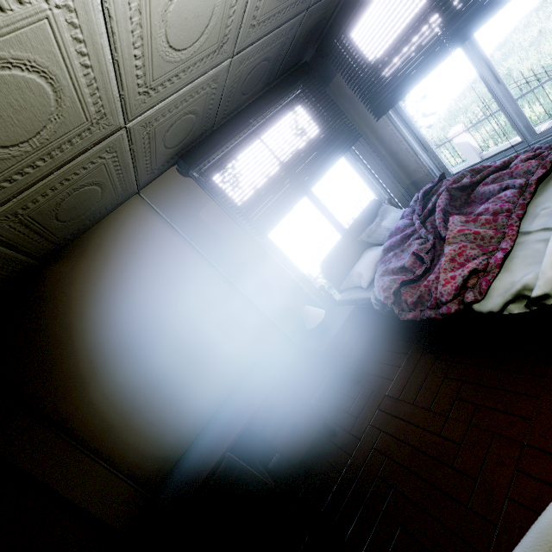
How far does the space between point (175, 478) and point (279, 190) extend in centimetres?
286

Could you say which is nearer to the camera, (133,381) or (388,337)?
(133,381)

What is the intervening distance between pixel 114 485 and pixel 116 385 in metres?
0.79

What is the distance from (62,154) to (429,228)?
282 centimetres

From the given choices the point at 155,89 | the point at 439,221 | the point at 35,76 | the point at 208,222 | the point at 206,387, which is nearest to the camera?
the point at 35,76

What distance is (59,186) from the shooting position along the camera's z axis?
169 centimetres

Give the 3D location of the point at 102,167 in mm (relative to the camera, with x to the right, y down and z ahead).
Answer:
(-1184, -738, 1881)

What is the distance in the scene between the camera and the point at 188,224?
2.82 metres

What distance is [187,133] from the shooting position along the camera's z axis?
249 cm

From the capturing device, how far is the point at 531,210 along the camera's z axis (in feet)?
6.33

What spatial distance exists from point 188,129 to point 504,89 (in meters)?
3.10

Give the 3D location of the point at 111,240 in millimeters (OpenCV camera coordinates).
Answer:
(-1512, -329, 2539)

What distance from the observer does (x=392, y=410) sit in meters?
2.22

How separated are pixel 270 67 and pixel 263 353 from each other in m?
2.94

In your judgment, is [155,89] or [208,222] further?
[208,222]

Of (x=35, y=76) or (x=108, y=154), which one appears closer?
(x=35, y=76)

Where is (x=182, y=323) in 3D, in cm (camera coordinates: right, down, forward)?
(-91, 46, 268)

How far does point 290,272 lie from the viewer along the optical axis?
3.17 meters

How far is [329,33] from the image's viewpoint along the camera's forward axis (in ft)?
10.1

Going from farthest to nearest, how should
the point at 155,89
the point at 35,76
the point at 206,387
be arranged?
the point at 206,387 > the point at 155,89 > the point at 35,76

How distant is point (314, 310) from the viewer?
9.14ft

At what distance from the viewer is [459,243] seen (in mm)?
2004

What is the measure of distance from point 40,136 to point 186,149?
1606 millimetres
